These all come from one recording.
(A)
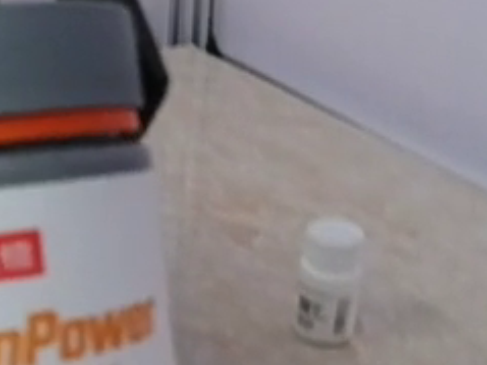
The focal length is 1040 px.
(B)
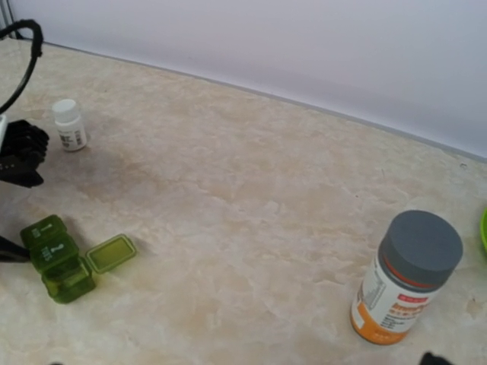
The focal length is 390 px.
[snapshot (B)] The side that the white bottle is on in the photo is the left.
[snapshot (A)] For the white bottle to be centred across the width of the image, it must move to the left.
